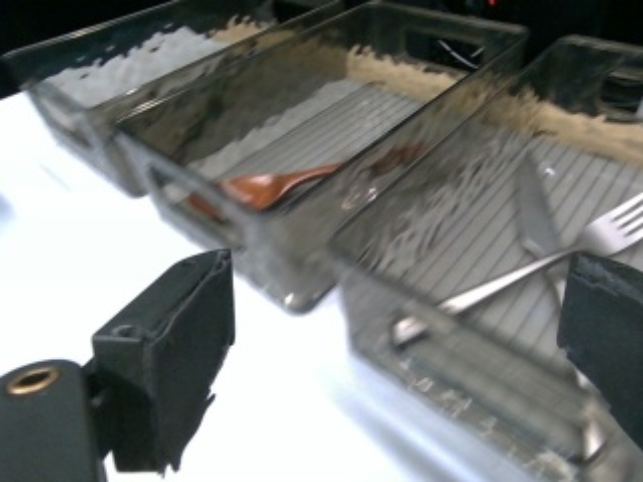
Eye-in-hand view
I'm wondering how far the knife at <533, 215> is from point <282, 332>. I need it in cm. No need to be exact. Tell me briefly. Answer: Straight-line distance, point <282, 332> to the knife at <533, 215>: 18 centimeters.
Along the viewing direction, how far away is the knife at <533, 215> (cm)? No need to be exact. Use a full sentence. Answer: The range from the camera to the knife at <533, 215> is 27 centimeters.
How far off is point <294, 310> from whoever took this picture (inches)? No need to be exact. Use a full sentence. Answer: The camera sees point <294, 310> at a depth of 10 inches.
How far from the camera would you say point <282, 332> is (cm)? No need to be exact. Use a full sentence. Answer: Point <282, 332> is at a depth of 24 centimeters.
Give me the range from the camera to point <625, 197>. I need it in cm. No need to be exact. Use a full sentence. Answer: From where the picture was taken, point <625, 197> is about 28 centimeters away.
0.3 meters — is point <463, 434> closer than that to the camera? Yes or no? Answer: yes
